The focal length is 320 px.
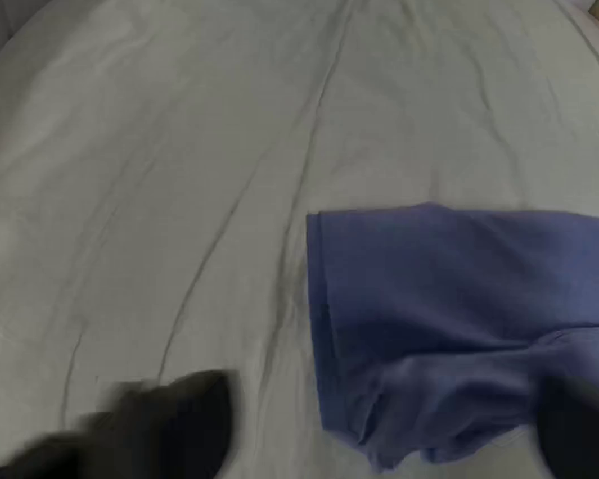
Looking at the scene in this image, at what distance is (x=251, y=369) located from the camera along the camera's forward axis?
15.6 centimetres

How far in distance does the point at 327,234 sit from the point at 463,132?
153 mm

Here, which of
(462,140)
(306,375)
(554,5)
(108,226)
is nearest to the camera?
(306,375)

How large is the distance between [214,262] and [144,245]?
1.81 inches

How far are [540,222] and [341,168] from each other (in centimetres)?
15.1

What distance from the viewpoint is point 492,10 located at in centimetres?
37.5

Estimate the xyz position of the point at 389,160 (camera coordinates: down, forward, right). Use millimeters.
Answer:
(-56, 213, 62)

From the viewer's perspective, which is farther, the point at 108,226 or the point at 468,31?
the point at 468,31

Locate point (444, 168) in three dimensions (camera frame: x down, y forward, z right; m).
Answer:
(-0.053, 0.213, 0.104)

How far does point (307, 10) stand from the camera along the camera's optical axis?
0.999 feet

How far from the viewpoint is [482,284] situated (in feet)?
0.534

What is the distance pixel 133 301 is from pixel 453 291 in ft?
0.592

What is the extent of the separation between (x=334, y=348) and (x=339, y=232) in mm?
67

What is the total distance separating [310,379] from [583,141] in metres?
0.369

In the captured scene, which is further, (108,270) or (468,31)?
(468,31)

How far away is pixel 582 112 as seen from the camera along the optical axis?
27.2 cm

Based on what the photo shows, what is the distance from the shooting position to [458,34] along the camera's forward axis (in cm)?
31.1

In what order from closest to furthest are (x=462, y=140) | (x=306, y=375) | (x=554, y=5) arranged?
(x=306, y=375), (x=462, y=140), (x=554, y=5)

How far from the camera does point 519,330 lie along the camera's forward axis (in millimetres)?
151

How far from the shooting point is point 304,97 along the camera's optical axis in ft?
0.778

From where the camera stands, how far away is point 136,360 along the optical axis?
15.6 centimetres

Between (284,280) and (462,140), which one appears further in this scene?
(462,140)

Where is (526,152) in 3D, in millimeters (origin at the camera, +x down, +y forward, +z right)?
(-81, 228, 199)
